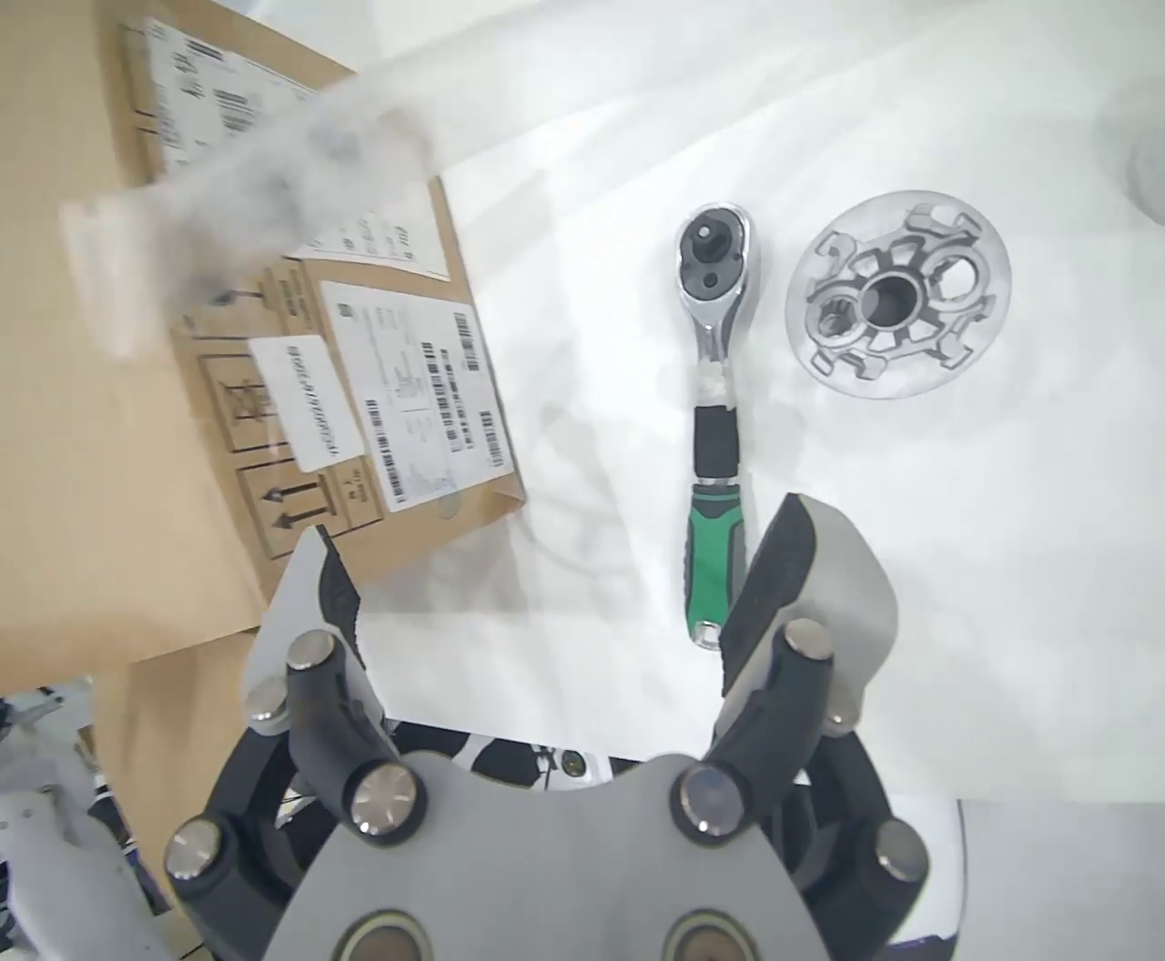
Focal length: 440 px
Query: To put the round metal disc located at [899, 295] dead centre, is aiming the camera a bit more to the right the correct fix?
Result: Yes.
Query: With pixel columns counted from the left edge, is the round metal disc's column minus the centre column negative or positive?
Result: Positive.
Query: Suppose the round metal disc were placed in the green handle's spot. Would it appear smaller in the camera image than it does now?
Result: Yes.
Query: Treating the picture as a map oriented with north at the top, which is further south: the green handle or the round metal disc?
Result: The green handle.
Query: To make the round metal disc as far from the camera as the green handle, which way would the round metal disc need to move, toward the camera or away from the camera?
Result: Away from the camera.
Query: In a top-to-bottom list of what's in the photo, would the round metal disc be placed after the green handle?
Result: No.
